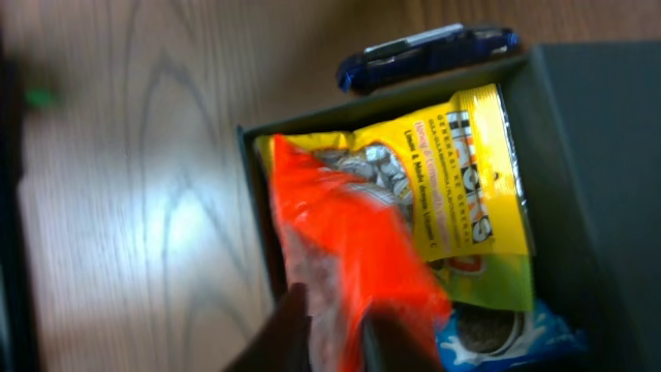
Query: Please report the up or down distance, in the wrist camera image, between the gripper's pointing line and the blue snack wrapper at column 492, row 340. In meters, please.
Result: Down by 0.110 meters
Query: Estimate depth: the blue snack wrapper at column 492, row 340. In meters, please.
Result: 0.215 meters
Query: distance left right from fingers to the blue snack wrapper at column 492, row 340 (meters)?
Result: Right by 0.106 meters
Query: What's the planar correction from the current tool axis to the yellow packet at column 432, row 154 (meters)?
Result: Right by 0.066 meters; up by 0.000 meters
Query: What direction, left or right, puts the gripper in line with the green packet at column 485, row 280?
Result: Right
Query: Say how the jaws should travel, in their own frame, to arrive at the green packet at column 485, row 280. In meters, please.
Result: Right by 0.102 meters; down by 0.075 meters; forward by 0.100 meters
